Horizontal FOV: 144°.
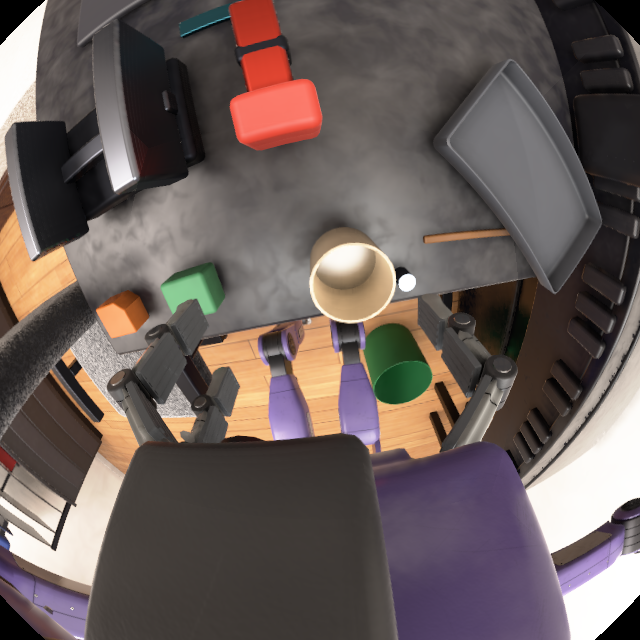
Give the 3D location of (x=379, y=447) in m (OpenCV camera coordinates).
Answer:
(0.156, 0.334, 0.597)

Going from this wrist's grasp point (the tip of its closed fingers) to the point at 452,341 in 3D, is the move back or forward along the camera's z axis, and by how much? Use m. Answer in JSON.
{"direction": "back", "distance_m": 0.048}

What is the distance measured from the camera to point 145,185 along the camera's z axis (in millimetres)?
140

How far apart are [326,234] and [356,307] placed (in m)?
0.081

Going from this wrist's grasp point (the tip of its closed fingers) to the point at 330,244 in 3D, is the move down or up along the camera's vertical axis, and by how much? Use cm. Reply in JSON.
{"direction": "up", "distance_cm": 7.0}

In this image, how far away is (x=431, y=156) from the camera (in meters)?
0.215

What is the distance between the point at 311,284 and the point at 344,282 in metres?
0.083

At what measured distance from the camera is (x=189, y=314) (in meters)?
0.128

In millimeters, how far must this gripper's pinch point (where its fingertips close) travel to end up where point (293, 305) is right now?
156

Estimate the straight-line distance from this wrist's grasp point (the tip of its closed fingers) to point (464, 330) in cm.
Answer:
8.5

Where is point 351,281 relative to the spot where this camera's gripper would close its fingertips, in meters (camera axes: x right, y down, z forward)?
(0.039, -0.050, 0.133)

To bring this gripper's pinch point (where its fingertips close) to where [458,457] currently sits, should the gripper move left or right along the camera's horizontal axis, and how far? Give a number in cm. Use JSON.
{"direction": "right", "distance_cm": 2.8}

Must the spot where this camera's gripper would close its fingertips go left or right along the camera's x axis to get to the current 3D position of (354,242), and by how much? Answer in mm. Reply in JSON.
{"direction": "right", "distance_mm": 31}

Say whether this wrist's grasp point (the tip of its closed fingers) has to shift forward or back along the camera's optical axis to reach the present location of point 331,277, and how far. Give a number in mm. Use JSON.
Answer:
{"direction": "forward", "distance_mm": 130}

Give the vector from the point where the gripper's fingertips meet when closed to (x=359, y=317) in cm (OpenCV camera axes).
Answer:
(4.0, -0.8, 8.3)

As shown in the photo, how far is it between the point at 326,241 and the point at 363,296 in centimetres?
7.3

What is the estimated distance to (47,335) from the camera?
0.743ft

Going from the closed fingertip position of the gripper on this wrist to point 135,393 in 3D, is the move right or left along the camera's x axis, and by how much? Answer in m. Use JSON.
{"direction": "left", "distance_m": 0.064}

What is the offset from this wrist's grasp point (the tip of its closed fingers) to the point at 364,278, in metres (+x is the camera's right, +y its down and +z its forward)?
(0.054, -0.053, 0.132)

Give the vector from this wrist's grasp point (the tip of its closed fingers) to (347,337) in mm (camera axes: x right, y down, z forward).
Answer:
(76, 41, 517)
